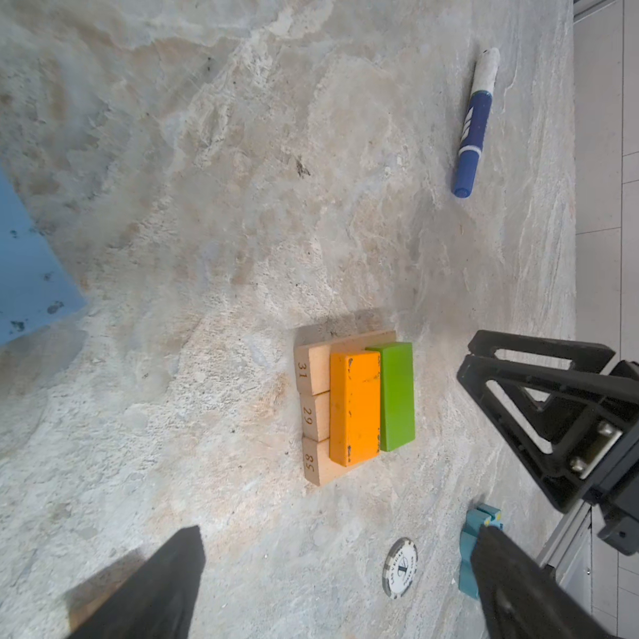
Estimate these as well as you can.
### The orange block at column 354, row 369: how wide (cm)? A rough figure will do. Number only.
3

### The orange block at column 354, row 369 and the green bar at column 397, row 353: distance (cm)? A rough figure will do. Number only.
4

